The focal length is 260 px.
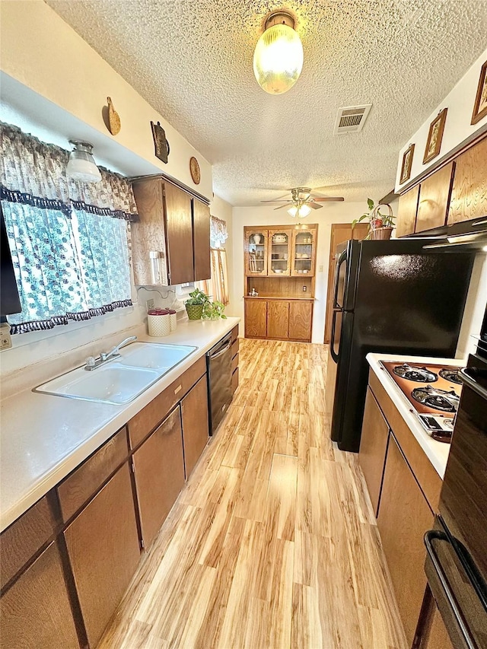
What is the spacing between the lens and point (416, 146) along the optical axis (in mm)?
1855

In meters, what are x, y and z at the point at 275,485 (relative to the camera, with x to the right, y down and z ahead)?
(0.23, 1.12, 1.79)

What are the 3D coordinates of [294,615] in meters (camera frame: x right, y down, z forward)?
(0.22, 1.27, 1.12)

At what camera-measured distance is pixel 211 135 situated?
1987 mm

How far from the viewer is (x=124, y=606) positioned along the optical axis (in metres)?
1.14

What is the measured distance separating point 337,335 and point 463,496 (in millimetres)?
1554

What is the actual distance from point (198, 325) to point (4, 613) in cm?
201

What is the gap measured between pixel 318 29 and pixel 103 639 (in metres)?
2.69

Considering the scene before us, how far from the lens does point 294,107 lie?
1.62 meters

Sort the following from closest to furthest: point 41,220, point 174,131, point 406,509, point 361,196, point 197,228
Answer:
point 406,509
point 41,220
point 174,131
point 197,228
point 361,196

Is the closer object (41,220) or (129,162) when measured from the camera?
(41,220)

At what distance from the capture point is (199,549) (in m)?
1.37

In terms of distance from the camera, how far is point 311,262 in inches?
184

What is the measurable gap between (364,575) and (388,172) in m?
3.42

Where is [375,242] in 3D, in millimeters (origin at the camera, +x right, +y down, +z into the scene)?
(895, -557, 1736)

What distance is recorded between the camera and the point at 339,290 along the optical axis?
7.30 feet

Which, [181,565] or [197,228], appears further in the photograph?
[197,228]

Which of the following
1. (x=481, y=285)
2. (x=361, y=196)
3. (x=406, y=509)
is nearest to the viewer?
(x=406, y=509)

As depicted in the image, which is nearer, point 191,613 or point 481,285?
point 191,613

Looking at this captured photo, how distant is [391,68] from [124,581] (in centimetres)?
275

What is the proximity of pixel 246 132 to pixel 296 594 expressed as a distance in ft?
9.24

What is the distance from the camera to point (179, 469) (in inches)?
63.7

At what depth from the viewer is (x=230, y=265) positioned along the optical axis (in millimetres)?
4844
